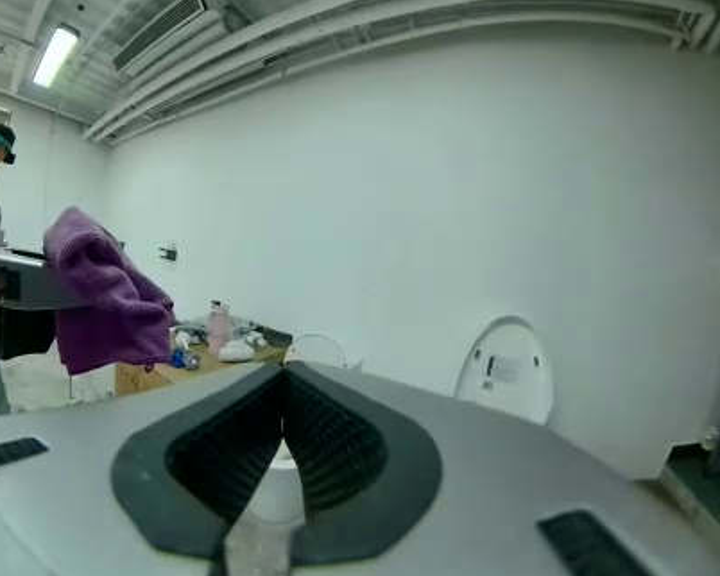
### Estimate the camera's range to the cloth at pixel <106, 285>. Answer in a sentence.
It's 0.13 m away.

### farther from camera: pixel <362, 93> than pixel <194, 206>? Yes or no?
no

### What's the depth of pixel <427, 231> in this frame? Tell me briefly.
Looks like 1.39 m.

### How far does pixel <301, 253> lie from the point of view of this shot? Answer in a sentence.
I'd estimate 1.62 m.

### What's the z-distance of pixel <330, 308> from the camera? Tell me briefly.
Around 1.57 m.

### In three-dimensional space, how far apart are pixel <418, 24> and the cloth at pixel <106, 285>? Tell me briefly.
roughly 1.96 m

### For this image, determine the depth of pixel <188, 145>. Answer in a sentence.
The camera is 2.02 m from pixel <188, 145>.

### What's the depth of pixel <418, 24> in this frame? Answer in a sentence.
The camera is 1.19 m from pixel <418, 24>.

